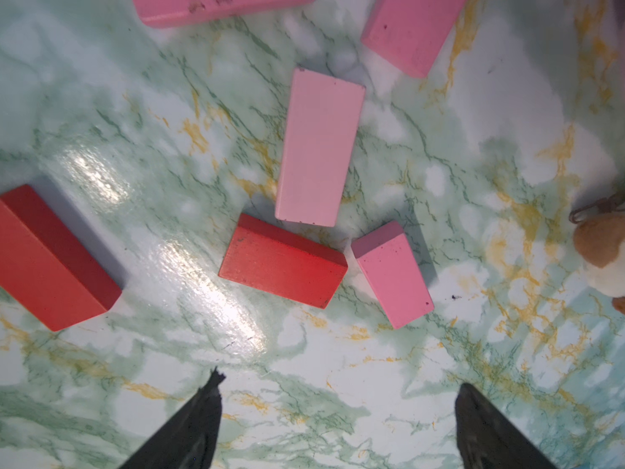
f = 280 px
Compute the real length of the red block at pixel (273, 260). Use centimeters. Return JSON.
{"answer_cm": 5.9}
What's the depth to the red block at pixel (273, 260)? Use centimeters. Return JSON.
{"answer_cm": 14.0}
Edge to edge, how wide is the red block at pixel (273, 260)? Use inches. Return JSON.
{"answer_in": 1.3}
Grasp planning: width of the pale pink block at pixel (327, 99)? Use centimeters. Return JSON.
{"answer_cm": 2.9}
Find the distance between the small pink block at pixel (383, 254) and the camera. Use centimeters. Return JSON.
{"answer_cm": 14.9}
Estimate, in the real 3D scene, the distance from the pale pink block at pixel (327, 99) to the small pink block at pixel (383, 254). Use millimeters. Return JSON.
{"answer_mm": 76}
